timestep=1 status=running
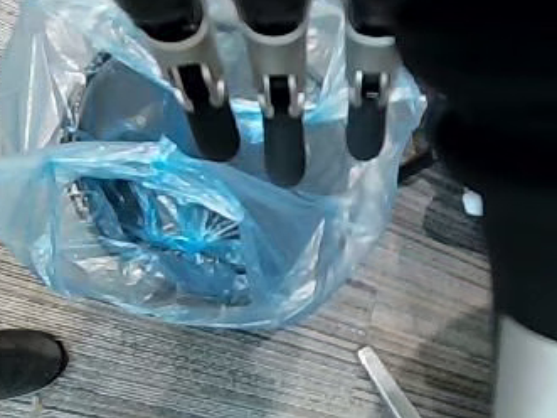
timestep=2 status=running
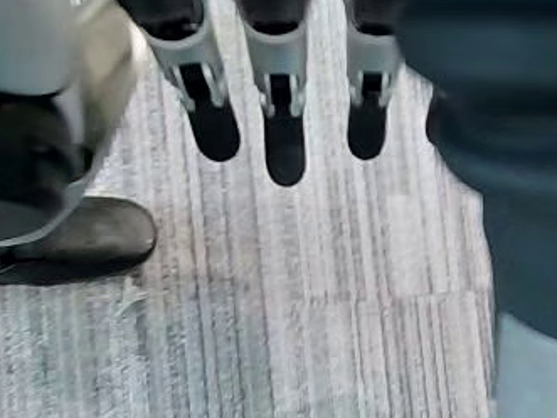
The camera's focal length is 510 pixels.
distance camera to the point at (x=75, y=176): 148 mm.
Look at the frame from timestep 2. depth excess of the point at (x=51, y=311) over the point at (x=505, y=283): 370 mm.
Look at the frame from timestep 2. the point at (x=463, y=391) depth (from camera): 485 mm.
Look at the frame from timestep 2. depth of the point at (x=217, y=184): 475 mm.
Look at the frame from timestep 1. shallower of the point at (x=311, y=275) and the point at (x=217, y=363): The point at (x=311, y=275).
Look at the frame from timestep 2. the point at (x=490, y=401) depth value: 487 mm.
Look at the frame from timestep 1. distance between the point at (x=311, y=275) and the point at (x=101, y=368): 327 mm.
